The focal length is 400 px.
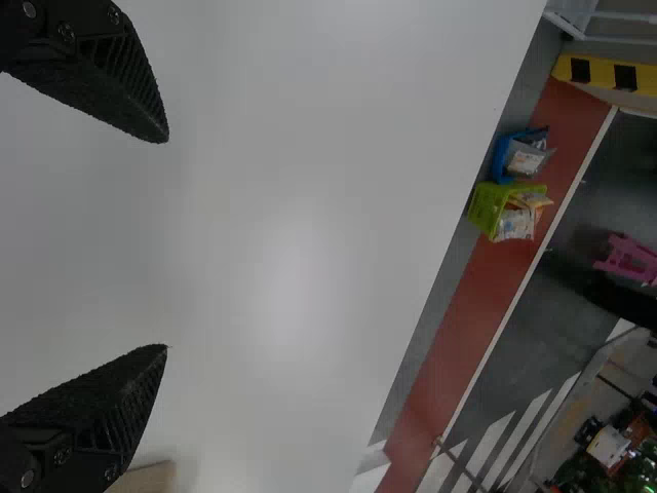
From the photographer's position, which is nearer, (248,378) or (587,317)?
(248,378)

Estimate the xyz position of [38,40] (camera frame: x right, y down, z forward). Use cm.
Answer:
(-7.3, -5.1, 10.1)

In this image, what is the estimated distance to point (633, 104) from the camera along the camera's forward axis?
2073 millimetres

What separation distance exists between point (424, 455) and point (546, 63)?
124.62 inches

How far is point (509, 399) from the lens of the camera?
4191 millimetres

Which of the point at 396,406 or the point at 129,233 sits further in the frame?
the point at 396,406

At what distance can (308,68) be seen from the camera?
29.1 centimetres

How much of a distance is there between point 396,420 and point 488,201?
173.7cm

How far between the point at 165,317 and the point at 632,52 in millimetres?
2061

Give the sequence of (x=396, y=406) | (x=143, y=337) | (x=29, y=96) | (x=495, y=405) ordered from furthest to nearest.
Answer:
(x=495, y=405) > (x=396, y=406) > (x=143, y=337) > (x=29, y=96)

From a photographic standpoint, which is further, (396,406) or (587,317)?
(587,317)

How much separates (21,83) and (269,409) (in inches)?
15.06

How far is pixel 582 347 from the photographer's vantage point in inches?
197.77

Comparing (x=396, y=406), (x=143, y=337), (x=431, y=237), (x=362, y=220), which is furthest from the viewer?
(x=396, y=406)

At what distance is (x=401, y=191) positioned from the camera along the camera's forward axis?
41.1cm

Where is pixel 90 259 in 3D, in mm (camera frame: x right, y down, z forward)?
(-159, 11, 268)

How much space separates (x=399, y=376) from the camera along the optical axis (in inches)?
99.46

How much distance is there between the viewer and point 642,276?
347.9 cm

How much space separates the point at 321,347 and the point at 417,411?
2.804 meters

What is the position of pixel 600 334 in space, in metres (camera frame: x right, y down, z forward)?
(3.587, 1.210, 5.259)

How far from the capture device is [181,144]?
0.873 ft

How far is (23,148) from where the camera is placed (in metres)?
0.219

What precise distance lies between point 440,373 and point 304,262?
9.085 feet
